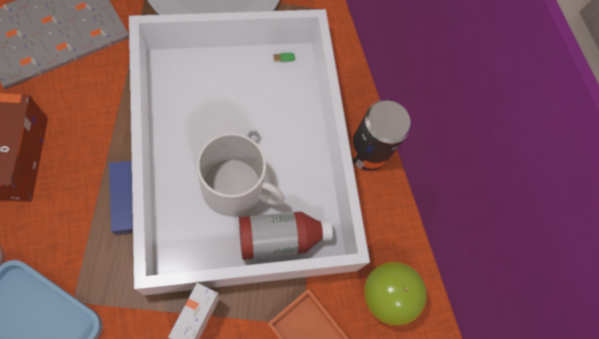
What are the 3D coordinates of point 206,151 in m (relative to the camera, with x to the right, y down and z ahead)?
(-0.126, -0.024, 0.693)

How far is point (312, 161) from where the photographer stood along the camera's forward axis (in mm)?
793

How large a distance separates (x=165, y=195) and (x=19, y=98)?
236 millimetres

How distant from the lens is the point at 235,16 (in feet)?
2.558

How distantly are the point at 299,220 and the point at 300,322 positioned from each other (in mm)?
142

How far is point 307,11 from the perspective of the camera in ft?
2.623

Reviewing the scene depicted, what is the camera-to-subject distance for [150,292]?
68.1cm

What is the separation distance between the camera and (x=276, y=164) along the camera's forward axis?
30.84 inches

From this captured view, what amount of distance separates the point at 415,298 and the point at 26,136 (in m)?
0.566

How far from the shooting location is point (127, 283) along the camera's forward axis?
2.300 ft

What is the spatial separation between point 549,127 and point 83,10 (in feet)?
2.547

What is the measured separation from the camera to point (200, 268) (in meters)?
0.717

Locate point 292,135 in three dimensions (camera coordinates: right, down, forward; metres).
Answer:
(-0.011, -0.054, 0.803)

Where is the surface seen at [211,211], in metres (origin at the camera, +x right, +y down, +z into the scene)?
(-0.128, 0.062, 0.746)

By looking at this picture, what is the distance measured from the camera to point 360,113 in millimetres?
837

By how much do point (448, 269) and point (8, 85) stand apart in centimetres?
102.9

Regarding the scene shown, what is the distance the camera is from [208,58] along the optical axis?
831 millimetres
